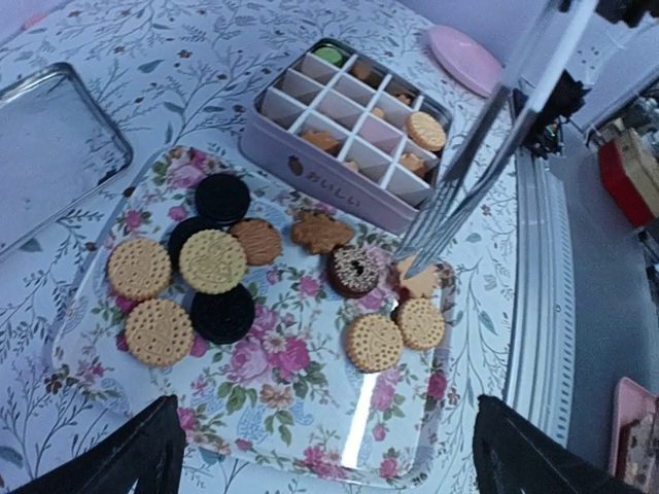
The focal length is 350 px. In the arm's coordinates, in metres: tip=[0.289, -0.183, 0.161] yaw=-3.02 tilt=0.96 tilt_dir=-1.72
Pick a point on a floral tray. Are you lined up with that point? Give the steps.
Floral tray: at (278, 398)
Where the gripper would land if lowered vertically: (249, 410)
Error right in the picture ≈ 0.021 m
Error up in the picture ≈ 0.009 m
Picture right, in the arm's axes = (cos(yaw), sin(yaw)) = (cos(-3.02), sin(-3.02)) = (-0.993, -0.121)
Picture up, in the arm's axes = (-sin(yaw), cos(yaw)) = (0.121, -0.993)
Move = error right × picture right + error up × picture up = 0.021 × (-0.993, -0.121) + 0.009 × (0.121, -0.993) = (-0.020, -0.011) m
Goal = tip + move = (0.289, -0.183) + (-0.020, -0.011) = (0.269, -0.194) m
Length of the move = √((-0.020)² + (-0.011)²) = 0.023 m
Lined up (within 0.02 m)? 0.023 ≥ 0.02, so no
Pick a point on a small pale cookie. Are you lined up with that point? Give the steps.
Small pale cookie: at (374, 344)
Where the gripper would land if lowered vertically: (249, 410)
Error right in the picture ≈ 0.093 m
Error up in the picture ≈ 0.053 m
Picture right, in the arm's axes = (cos(yaw), sin(yaw)) = (cos(-3.02), sin(-3.02)) = (-0.993, -0.121)
Picture up, in the arm's axes = (-sin(yaw), cos(yaw)) = (0.121, -0.993)
Move = error right × picture right + error up × picture up = 0.093 × (-0.993, -0.121) + 0.053 × (0.121, -0.993) = (-0.086, -0.064) m
Goal = tip + move = (0.289, -0.183) + (-0.086, -0.064) = (0.203, -0.247) m
Length of the move = √((-0.086)² + (-0.064)²) = 0.107 m
Lined up (within 0.02 m)? 0.107 ≥ 0.02, so no
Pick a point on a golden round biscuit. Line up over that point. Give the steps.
Golden round biscuit: at (140, 265)
Where the gripper would land if lowered vertically: (249, 410)
Error right in the picture ≈ -0.087 m
Error up in the picture ≈ 0.092 m
Picture right, in the arm's axes = (cos(yaw), sin(yaw)) = (cos(-3.02), sin(-3.02)) = (-0.993, -0.121)
Picture up, in the arm's axes = (-sin(yaw), cos(yaw)) = (0.121, -0.993)
Move = error right × picture right + error up × picture up = -0.087 × (-0.993, -0.121) + 0.092 × (0.121, -0.993) = (0.098, -0.081) m
Goal = tip + move = (0.289, -0.183) + (0.098, -0.081) = (0.387, -0.264) m
Length of the move = √(0.098² + (-0.081)²) = 0.127 m
Lined up before the move (within 0.02 m)? 0.127 ≥ 0.02, so no
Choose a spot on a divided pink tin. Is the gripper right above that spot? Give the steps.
Divided pink tin: at (316, 95)
Where the gripper would land if lowered vertically: (249, 410)
Error right in the picture ≈ 0.034 m
Error up in the picture ≈ 0.283 m
Picture right, in the arm's axes = (cos(yaw), sin(yaw)) = (cos(-3.02), sin(-3.02)) = (-0.993, -0.121)
Picture up, in the arm's axes = (-sin(yaw), cos(yaw)) = (0.121, -0.993)
Move = error right × picture right + error up × picture up = 0.034 × (-0.993, -0.121) + 0.283 × (0.121, -0.993) = (0.000, -0.285) m
Goal = tip + move = (0.289, -0.183) + (0.000, -0.285) = (0.289, -0.468) m
Length of the move = √(0.000² + (-0.285)²) = 0.285 m
Lined up (within 0.02 m)? 0.285 ≥ 0.02, so no
